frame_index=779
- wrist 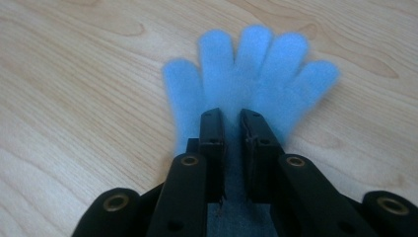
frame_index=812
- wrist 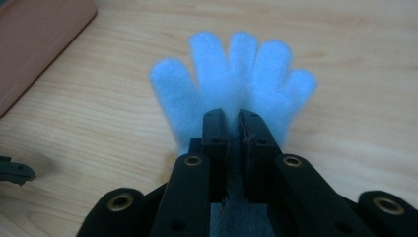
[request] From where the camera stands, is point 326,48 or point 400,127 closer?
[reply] point 400,127
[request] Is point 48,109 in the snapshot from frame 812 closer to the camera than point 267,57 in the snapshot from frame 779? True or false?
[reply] false
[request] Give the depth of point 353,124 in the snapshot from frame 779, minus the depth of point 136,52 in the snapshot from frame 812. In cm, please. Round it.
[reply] -14 cm
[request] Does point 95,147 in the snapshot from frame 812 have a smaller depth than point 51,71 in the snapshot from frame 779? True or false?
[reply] false
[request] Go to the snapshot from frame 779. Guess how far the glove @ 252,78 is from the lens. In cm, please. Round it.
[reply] 11 cm
